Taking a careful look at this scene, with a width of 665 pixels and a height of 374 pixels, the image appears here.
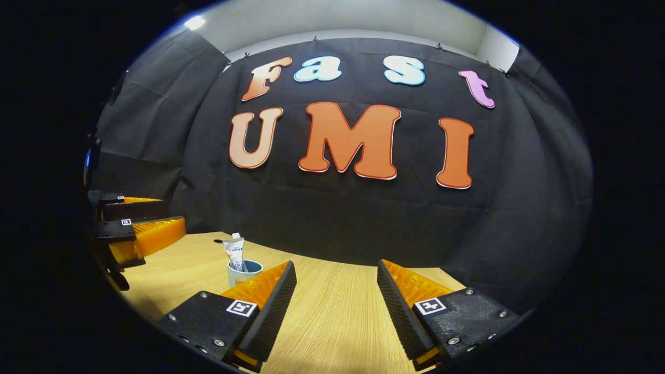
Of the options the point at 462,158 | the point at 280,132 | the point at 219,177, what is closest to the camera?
the point at 462,158

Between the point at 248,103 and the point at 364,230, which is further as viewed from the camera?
the point at 248,103

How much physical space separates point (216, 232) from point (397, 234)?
2.821 ft

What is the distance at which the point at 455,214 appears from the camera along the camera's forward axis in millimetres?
504

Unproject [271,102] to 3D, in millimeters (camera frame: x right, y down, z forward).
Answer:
(-271, -429, 657)

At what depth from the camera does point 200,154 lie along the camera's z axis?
0.664 m

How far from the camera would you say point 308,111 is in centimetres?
61.6

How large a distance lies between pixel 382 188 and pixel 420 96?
44.5 cm

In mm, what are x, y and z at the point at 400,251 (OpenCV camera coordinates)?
(250, 269, 564)

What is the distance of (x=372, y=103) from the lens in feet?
1.857

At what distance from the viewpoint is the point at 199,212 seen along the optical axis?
0.660 meters

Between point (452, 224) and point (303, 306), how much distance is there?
569 mm

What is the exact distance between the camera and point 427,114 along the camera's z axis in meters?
0.521

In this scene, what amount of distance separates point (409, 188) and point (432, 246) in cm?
26.7

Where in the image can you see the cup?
[244, 271]

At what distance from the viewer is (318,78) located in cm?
61.1

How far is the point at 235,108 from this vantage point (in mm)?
711

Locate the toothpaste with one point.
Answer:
(235,251)

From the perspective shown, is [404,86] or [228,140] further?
[228,140]
